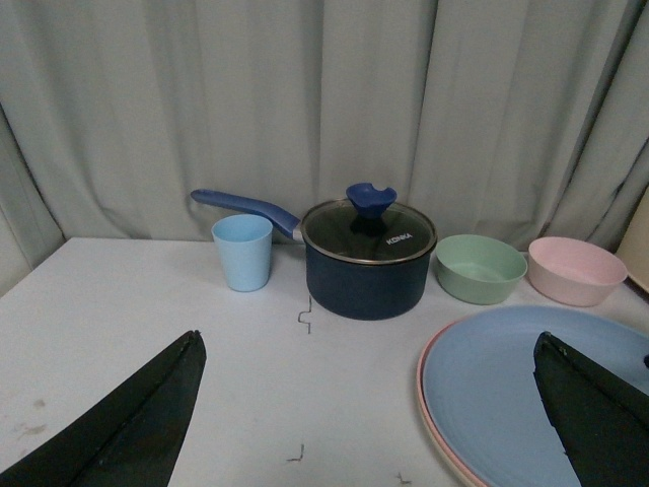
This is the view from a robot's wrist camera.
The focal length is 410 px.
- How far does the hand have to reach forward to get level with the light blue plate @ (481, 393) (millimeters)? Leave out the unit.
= 193
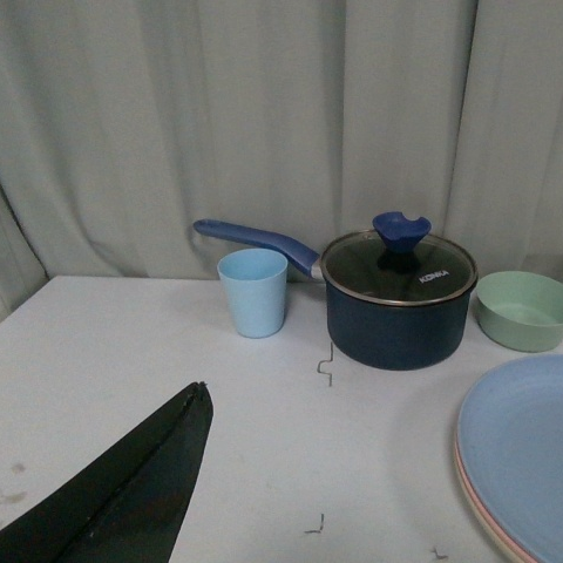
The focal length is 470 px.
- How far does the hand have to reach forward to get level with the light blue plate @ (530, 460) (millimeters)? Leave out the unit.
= 187
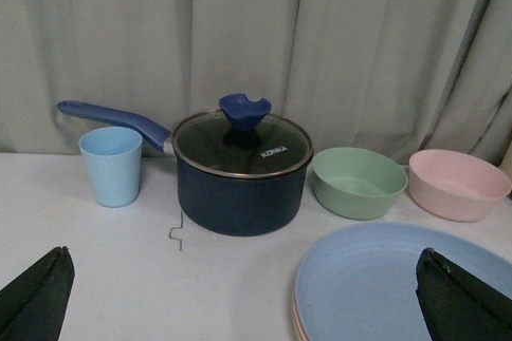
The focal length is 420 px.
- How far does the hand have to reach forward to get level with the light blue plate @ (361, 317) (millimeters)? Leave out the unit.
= 188
